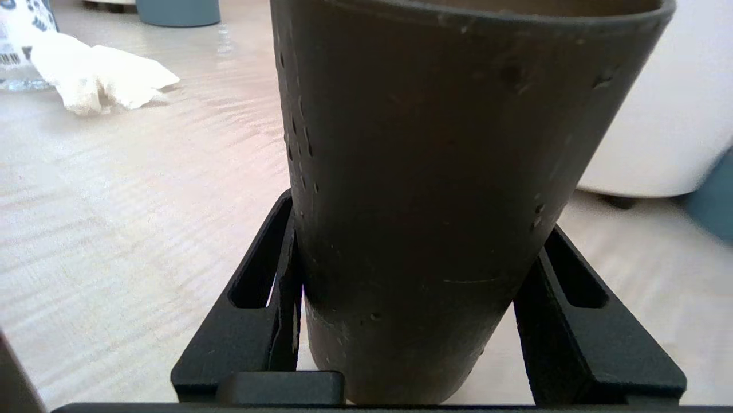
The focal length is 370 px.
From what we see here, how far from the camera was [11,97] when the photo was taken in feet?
1.090

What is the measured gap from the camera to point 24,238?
0.201 metres

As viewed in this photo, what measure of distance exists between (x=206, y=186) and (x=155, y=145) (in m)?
0.075

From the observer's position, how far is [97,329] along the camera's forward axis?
0.162 metres

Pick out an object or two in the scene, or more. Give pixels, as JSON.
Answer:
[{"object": "cup", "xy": [436, 171]}]

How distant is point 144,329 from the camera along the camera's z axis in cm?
16.3

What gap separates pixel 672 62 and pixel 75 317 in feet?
1.136

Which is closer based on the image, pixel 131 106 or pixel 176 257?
pixel 176 257

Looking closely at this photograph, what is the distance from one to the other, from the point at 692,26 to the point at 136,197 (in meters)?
0.346

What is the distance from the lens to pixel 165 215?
0.224 meters

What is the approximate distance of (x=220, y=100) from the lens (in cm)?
36.6

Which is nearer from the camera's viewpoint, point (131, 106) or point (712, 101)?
point (712, 101)

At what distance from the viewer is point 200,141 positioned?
0.298 metres

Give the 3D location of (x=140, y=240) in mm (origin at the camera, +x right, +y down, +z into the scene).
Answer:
(-127, 16, 206)

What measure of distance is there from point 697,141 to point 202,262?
326mm

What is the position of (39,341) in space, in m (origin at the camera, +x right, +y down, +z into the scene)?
(-0.138, 0.054, 0.154)

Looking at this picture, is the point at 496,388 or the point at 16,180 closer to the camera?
the point at 496,388

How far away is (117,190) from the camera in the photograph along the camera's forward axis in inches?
9.42
